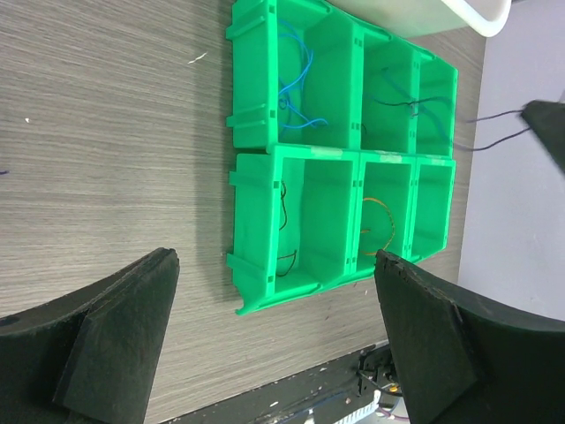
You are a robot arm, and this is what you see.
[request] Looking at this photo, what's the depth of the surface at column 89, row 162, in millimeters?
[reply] 288 millimeters
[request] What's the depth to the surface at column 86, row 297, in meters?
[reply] 0.090 meters
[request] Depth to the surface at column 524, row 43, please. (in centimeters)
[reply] 74.3 centimeters
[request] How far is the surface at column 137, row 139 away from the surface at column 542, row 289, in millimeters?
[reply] 812 millimeters
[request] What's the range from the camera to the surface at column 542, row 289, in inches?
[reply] 28.0 inches
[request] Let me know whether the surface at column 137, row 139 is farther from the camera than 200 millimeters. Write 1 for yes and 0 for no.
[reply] 1
